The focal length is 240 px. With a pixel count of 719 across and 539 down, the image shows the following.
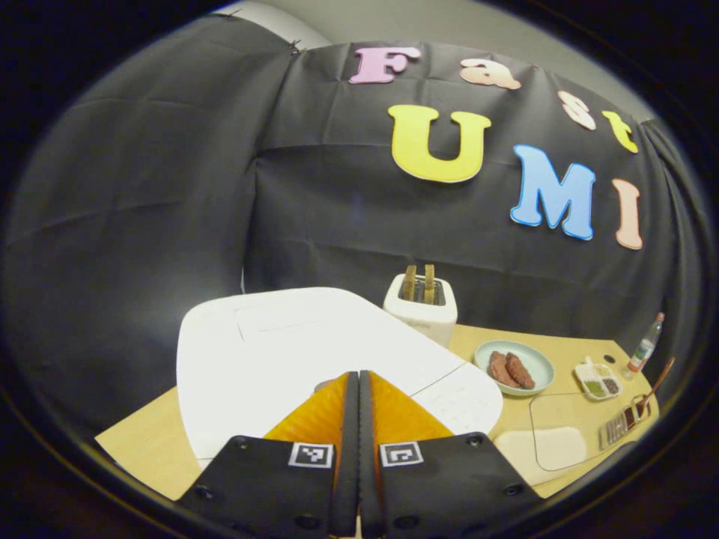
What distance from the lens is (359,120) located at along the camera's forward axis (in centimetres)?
69.6

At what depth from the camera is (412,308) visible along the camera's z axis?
39.3 centimetres

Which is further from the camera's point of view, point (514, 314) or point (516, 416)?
point (514, 314)

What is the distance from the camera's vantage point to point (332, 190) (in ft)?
2.54

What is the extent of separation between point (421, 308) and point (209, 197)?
31.07 inches

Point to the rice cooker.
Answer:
(293,351)

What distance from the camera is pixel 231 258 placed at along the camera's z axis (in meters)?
0.85

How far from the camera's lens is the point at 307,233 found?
2.720 ft

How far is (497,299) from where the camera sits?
69.8cm

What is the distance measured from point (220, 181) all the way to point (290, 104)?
18.85 inches

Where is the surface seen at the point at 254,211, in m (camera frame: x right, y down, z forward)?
(-0.424, -0.268, 0.874)

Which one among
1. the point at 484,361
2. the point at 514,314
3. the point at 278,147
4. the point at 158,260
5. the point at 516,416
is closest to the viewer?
the point at 516,416

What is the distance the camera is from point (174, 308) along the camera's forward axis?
2.092 feet

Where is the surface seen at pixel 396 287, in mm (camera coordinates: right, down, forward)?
(76, 43, 486)

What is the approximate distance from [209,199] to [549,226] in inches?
45.51

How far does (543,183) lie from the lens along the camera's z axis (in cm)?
55.6

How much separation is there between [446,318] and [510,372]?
0.836ft

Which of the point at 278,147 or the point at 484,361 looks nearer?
the point at 484,361
